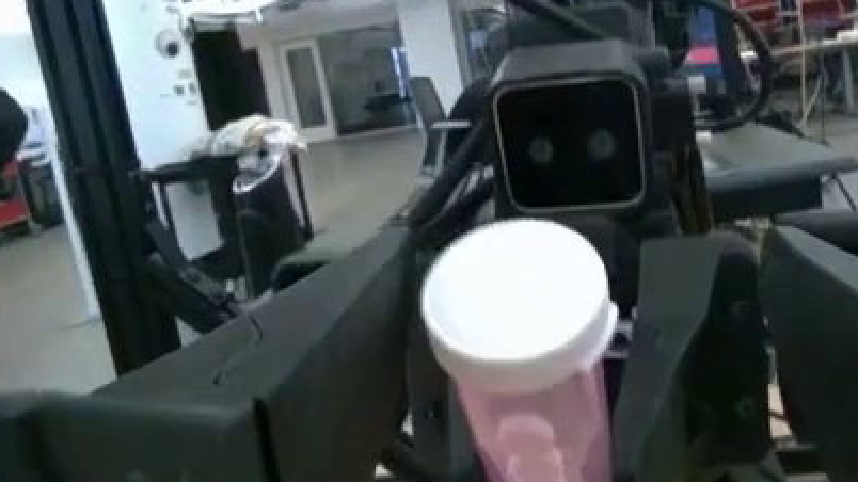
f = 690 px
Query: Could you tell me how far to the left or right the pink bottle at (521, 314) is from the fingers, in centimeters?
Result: 1.1 to the left
